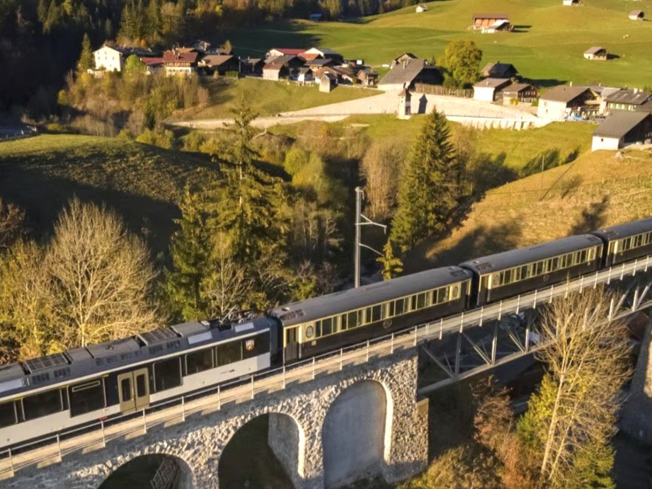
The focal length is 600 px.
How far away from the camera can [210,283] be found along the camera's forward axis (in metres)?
35.6

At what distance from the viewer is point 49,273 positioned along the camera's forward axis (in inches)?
1240

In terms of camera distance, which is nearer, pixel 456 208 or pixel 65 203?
pixel 65 203

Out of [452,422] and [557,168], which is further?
[557,168]

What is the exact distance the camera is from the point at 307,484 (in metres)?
27.8

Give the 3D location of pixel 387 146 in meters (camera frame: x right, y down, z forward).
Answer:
(7.57, -12.02, 73.33)

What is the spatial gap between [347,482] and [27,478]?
49.8ft

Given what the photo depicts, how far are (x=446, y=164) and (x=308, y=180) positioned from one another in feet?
49.4

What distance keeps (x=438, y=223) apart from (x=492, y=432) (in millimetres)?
33895

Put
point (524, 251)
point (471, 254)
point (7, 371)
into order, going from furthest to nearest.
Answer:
point (471, 254)
point (524, 251)
point (7, 371)

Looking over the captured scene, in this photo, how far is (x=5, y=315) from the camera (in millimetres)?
29984

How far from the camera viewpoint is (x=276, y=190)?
39720 millimetres

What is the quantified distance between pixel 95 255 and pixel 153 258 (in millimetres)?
19383

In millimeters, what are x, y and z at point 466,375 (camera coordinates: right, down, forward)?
(7227, 6697, 30992)

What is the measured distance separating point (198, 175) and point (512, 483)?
48.5 m

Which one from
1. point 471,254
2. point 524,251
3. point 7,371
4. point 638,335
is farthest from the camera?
point 471,254

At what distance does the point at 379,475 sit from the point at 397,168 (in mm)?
45184

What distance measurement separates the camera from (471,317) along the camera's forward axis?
1220 inches

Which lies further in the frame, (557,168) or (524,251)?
(557,168)

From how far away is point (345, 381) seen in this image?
27039 mm

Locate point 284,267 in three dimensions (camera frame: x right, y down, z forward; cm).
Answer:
(-286, 161, 4195)

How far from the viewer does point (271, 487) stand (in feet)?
93.1

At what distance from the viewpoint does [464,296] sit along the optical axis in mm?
31426
